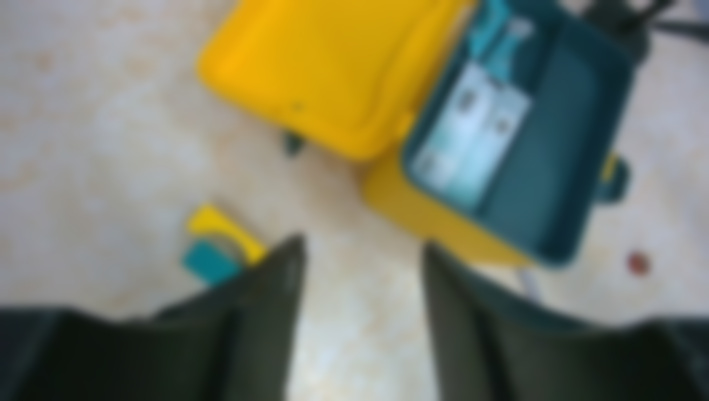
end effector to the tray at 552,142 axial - 0.157 m
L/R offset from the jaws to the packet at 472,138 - 0.085 m right
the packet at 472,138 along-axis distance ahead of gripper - 0.132 m
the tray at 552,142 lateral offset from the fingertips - 0.165 m right
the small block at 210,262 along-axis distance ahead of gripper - 0.072 m
